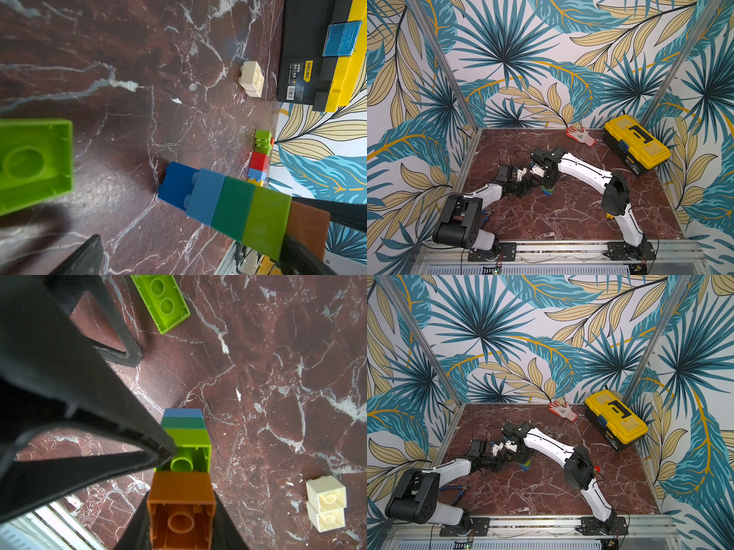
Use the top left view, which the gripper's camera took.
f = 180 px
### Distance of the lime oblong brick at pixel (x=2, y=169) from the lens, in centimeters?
Depth: 6.7 cm.

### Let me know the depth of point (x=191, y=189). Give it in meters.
0.136 m or so.

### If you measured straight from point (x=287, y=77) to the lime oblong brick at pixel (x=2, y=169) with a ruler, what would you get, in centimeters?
Just about 60.2 cm.

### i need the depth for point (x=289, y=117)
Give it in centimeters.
I'd estimate 69.4 cm.

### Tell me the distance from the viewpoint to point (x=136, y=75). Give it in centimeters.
About 12.1 cm from the camera.

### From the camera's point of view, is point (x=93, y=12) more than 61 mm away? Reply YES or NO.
YES

